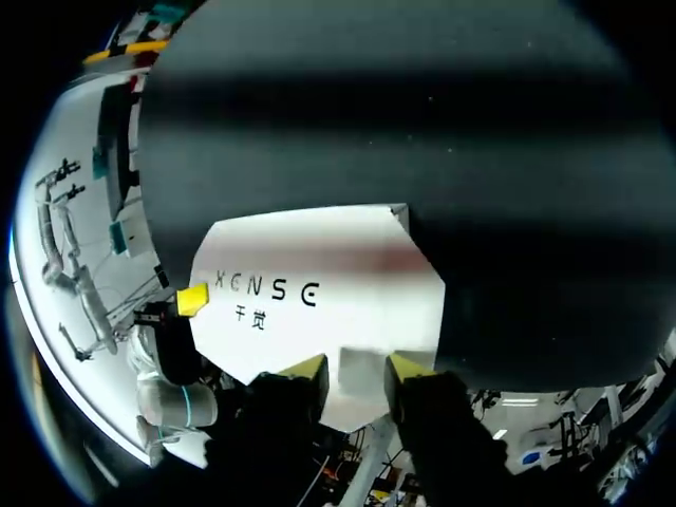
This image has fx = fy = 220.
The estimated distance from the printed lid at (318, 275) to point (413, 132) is 12.4 cm.
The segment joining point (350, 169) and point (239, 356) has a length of 18.4 cm.
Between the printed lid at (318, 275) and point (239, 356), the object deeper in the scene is point (239, 356).
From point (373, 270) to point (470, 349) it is 15.2 cm.
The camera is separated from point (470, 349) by 19.5 cm.
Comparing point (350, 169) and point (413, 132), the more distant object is point (350, 169).
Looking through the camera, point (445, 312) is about 19.0 cm away.
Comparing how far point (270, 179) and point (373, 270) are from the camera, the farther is point (270, 179).
